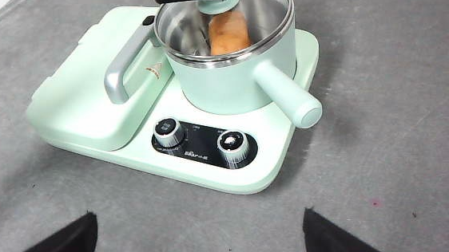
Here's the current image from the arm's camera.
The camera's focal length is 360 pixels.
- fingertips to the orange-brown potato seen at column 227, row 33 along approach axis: 32 cm
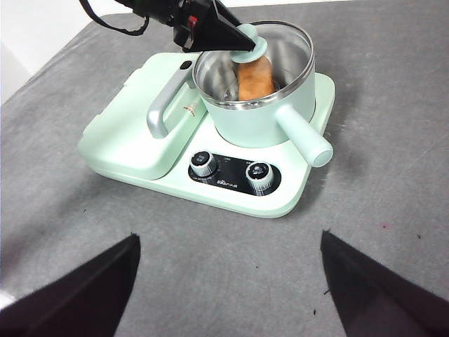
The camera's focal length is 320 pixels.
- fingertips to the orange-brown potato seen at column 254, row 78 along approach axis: 31 cm
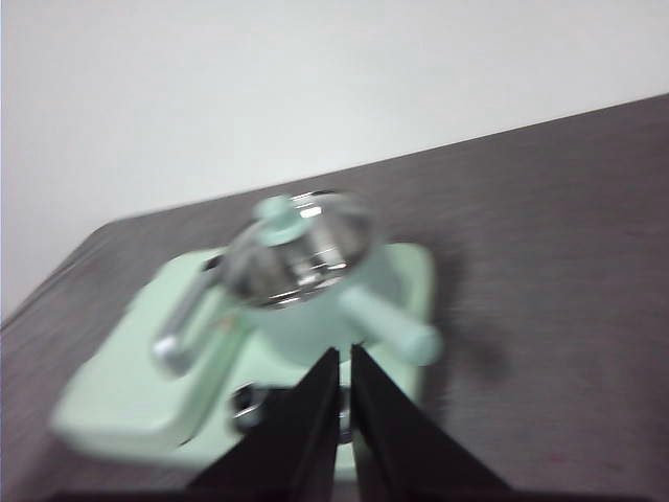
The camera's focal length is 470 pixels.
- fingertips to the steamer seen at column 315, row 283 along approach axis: 23 cm
